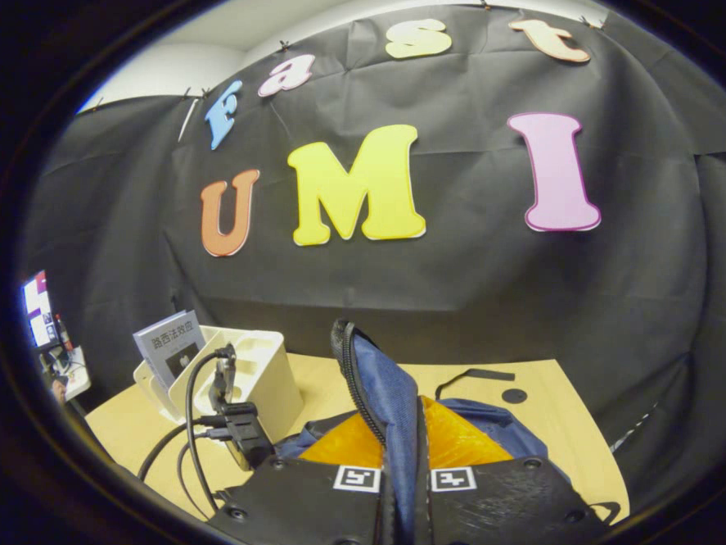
<question>Looking at this photo, what's the depth of the strap @ <496, 375>? Give it in mm.</question>
<answer>roughly 515 mm</answer>
<question>Give me the depth of the surface at <397, 150>. Give it in mm.</question>
<answer>roughly 553 mm</answer>
<question>What's the length of the vector from the strap @ <496, 375> to the surface at <604, 348>? Give it in mm.</question>
<answer>roughly 287 mm</answer>
<question>Tell me which of the surface at <578, 279> and the surface at <420, 470> sits nearer to the lens.</question>
<answer>the surface at <420, 470></answer>
<question>what's the real distance the surface at <397, 150> to the surface at <430, 432>
Give it in mm.</question>
<answer>roughly 606 mm</answer>
